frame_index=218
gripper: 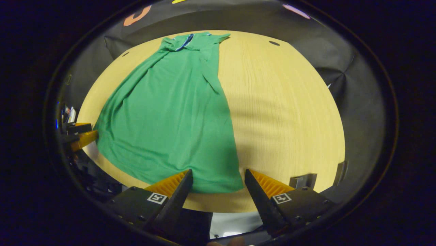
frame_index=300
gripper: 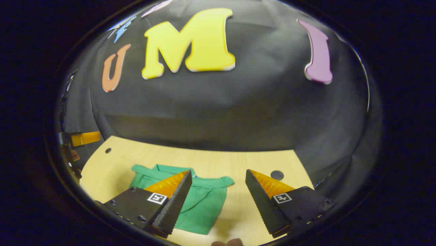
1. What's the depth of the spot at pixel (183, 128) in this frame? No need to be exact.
392 mm
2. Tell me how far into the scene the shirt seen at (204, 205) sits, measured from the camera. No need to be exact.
220 mm
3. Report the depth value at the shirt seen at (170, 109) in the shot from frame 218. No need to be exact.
168 mm
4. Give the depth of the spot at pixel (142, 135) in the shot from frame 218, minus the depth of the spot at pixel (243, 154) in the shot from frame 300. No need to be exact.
-276 mm
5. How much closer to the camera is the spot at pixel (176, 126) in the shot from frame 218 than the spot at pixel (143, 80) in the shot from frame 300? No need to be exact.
144 mm
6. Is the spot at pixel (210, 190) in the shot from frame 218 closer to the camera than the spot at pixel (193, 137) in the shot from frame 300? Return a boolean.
True
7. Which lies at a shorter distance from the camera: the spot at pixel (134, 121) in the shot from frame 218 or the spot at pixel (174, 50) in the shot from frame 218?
The spot at pixel (134, 121) in the shot from frame 218
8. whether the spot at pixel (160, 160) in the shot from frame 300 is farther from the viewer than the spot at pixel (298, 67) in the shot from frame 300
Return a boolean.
True
